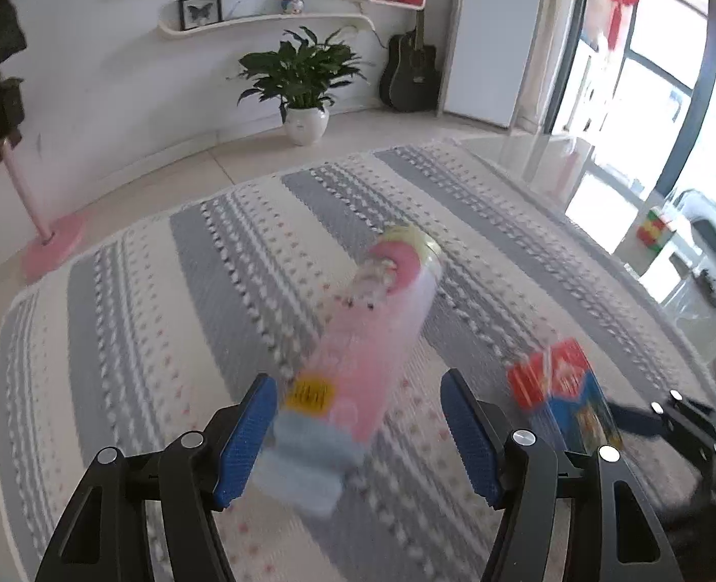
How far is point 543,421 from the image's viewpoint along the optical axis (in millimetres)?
137

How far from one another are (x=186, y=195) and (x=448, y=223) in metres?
1.047

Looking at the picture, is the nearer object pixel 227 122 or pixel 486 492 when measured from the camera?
pixel 486 492

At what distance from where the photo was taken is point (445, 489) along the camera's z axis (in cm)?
13.4

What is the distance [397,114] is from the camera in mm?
1629

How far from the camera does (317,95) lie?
106.6 cm

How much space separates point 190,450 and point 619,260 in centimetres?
42.0

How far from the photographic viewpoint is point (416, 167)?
0.342m

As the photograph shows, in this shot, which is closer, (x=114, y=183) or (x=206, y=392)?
(x=206, y=392)

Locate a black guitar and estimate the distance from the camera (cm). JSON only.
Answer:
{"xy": [413, 72], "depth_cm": 145.1}

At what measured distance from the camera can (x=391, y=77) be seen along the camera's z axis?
1.444 metres

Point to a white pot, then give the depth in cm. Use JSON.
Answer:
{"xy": [306, 125], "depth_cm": 115.0}

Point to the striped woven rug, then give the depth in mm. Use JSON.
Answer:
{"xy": [167, 277], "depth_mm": 212}

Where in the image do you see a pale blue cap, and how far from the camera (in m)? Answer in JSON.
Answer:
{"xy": [311, 472], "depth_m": 0.113}

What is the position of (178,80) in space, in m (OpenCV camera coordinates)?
(-0.746, -0.880, 0.920)

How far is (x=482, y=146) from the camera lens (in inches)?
17.13

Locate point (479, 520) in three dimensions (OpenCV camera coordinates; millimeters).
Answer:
(64, 119, 122)

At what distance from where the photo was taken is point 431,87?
1.560 metres

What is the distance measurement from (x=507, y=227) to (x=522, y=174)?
19.3 centimetres
